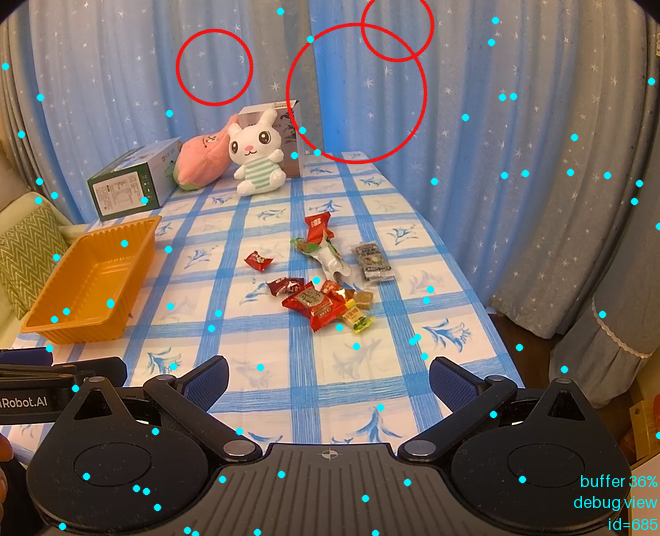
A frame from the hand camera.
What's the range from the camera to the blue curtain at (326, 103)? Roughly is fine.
I'd estimate 82 centimetres.

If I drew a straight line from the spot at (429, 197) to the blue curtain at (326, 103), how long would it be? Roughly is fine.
Just about 44 centimetres.

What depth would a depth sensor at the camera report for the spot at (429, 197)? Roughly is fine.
Looks like 93 centimetres.

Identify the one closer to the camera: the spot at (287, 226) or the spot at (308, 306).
The spot at (308, 306) is in front.

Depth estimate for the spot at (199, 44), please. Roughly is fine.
About 68 centimetres from the camera.

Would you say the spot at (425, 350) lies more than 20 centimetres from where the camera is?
yes

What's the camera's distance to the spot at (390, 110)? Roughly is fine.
That's 77 centimetres.

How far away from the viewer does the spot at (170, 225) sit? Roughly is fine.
The spot at (170, 225) sits about 60 centimetres away.

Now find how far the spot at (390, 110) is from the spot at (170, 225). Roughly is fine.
It comes to 67 centimetres.

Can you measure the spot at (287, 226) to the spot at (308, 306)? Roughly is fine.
Just about 24 centimetres.

